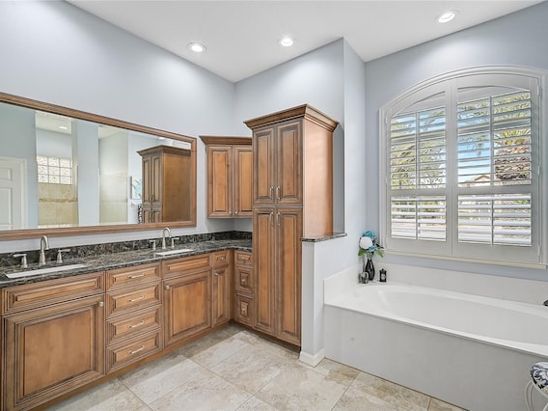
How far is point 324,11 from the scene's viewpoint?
7.94 feet

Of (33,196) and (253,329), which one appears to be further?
(253,329)

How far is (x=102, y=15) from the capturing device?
8.26ft

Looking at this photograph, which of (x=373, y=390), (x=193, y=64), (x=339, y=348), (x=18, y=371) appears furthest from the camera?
(x=193, y=64)

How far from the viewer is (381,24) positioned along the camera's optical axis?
258cm

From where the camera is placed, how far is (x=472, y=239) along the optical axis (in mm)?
2542

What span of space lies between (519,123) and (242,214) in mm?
2944

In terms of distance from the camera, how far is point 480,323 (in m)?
2.38

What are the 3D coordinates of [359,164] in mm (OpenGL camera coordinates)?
(999, 478, -3091)

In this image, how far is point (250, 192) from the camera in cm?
346

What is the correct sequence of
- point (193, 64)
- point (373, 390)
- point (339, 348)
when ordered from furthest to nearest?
point (193, 64) → point (339, 348) → point (373, 390)

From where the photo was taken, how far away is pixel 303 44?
2950 mm

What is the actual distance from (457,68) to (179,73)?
9.96 feet

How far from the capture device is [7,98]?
2.04m

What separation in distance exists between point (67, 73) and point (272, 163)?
6.35 ft

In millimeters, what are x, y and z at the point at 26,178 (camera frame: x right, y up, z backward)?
(-1952, 217, -2141)

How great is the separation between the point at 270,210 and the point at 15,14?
2531 millimetres

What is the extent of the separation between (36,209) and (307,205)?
7.32 feet

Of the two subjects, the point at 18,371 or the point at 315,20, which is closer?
the point at 18,371

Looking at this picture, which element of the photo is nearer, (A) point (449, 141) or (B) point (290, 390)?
(B) point (290, 390)

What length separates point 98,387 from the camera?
206 centimetres

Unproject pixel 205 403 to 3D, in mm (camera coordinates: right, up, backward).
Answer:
(-478, -1399, -1888)

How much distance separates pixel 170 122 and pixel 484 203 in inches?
133
